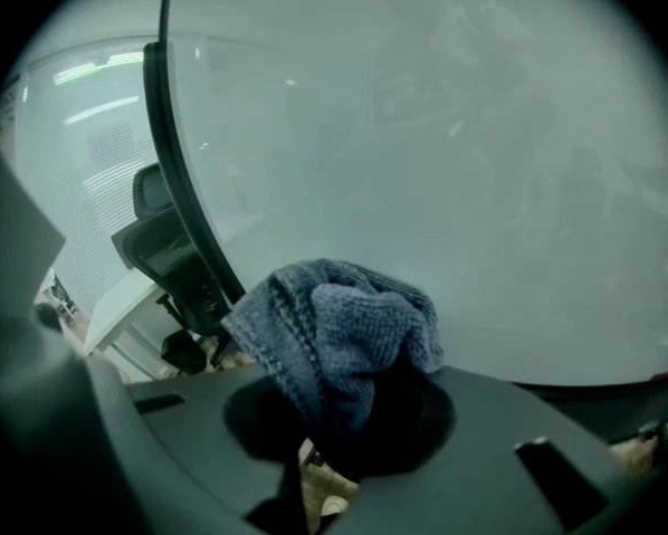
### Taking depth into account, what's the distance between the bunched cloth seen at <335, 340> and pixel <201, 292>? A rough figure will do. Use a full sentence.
Going straight from the bunched cloth seen at <335, 340> to pixel <201, 292> covers 89 cm.

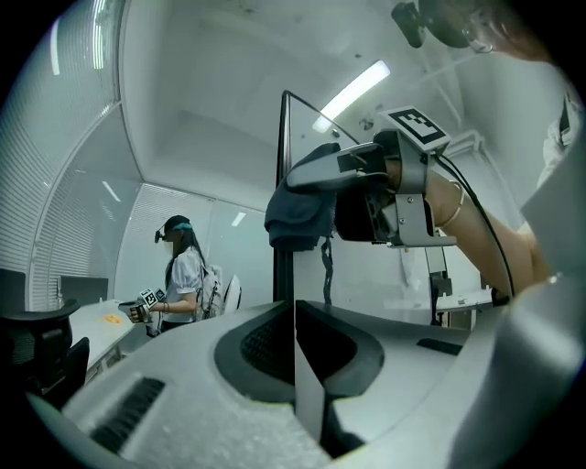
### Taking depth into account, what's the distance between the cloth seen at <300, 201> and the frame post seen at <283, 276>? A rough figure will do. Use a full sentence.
Going straight from the cloth seen at <300, 201> to the frame post seen at <283, 276> covers 8 cm.

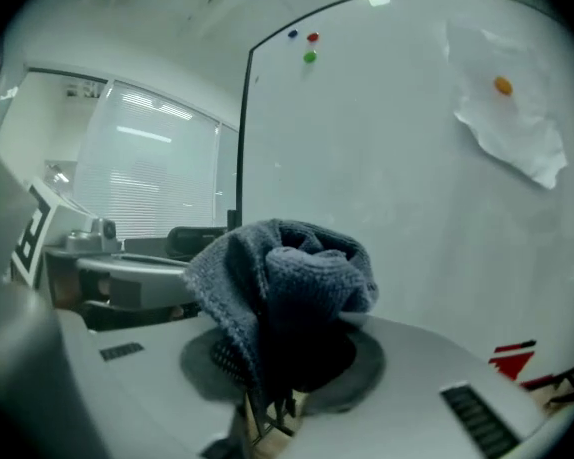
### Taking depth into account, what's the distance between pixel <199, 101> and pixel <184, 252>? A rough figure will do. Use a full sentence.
Going straight from pixel <199, 101> to pixel <184, 252> covers 175 cm.

